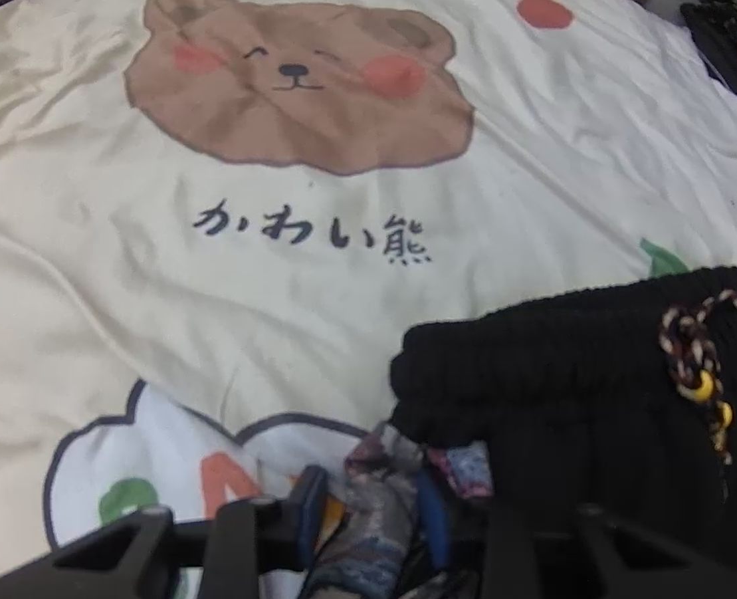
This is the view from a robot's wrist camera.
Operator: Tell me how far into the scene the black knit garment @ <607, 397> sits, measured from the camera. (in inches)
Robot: 6.2
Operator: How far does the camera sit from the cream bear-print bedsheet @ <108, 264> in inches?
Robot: 7.0
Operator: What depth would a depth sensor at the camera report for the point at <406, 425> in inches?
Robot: 5.6
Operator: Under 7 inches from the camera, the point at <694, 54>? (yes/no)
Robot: No
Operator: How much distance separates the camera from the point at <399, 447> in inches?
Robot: 5.5
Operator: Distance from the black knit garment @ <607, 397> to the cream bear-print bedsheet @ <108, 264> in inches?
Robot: 7.8
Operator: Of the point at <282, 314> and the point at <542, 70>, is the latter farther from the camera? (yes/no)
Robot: Yes
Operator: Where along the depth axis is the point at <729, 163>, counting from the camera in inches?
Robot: 12.0
